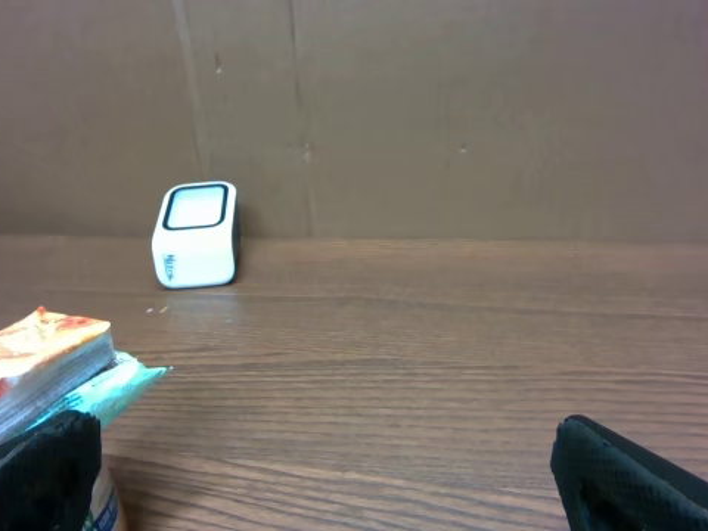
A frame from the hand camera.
Prompt: please estimate depth for the spot at (124, 214)
A rough figure will do.
Response: 696 millimetres, roughly.

Prompt: Going by depth from the camera, is the spot at (424, 368) the nearer one relative to the spot at (468, 204)? True or false?
Response: True

Prompt: Using depth, how far is the spot at (124, 214) from the spot at (424, 368)? A rough figure will do.
Response: It comes to 524 millimetres.

Prompt: Does the spot at (108, 112) appear deeper in the image than the spot at (696, 456)? True or false?
Response: True

Prompt: Where along the depth axis is the spot at (6, 96), counting from the camera? A rough figure will do.
Response: Approximately 644 millimetres.

Prompt: How far is the spot at (273, 232) from where the picture was taken? A rough figure will do.
Response: The spot at (273, 232) sits about 668 millimetres away.

Prompt: How far from the spot at (696, 456) is the spot at (6, 96)? A rough figure will do.
Response: Straight line: 860 millimetres.

Prompt: Taking depth into account, what's the distance between the spot at (468, 204) and the spot at (273, 232)? A rough figure will do.
Response: Around 264 millimetres.

